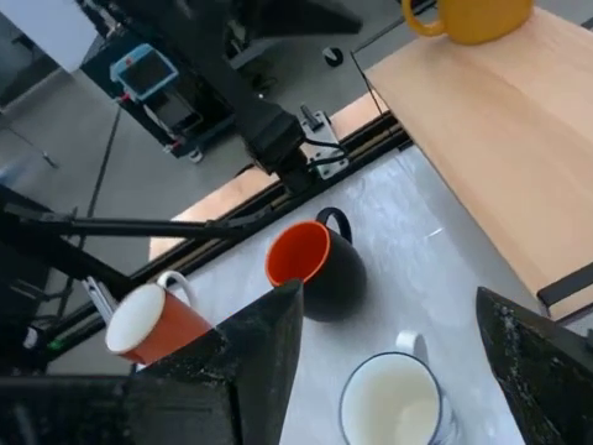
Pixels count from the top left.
Does the yellow mug @ [476, 20] sit on the left-hand side of the gripper in this picture? No.
Forward gap along the tool axis between gripper tips and the yellow mug @ [476, 20]? ~0.382 m.
